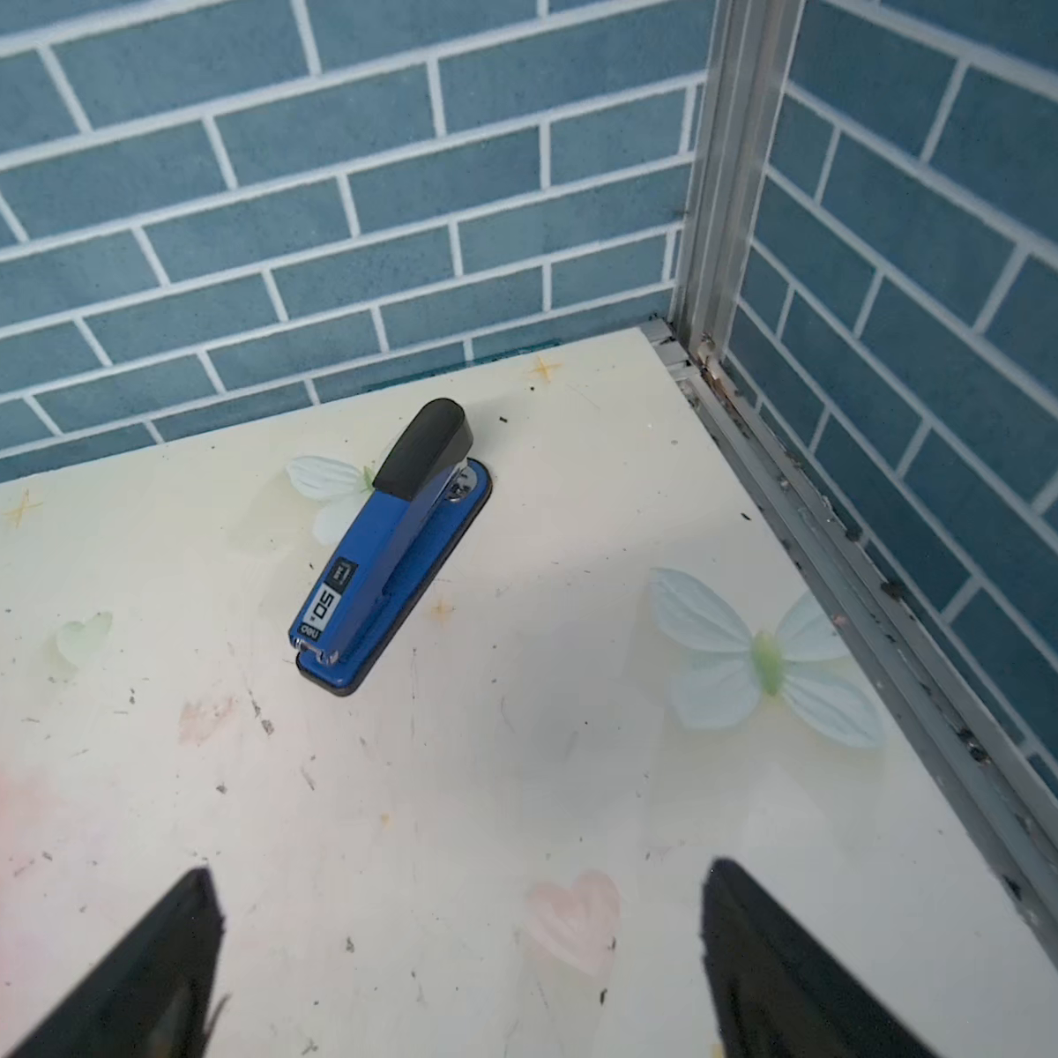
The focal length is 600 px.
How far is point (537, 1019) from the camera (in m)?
0.21
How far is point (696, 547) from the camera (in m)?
0.33
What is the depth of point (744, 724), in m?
0.27
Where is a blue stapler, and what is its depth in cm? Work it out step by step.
Pixel: (423, 504)
Endpoints: (308, 677), (469, 427)
Span in pixels = √((469 − 308)² + (677 − 427)²) = 297 px
Actual span ≈ 15.7 cm
Distance = focal length × actual span ÷ span in pixels = 600 × 15.7 ÷ 297 = 31.7 cm
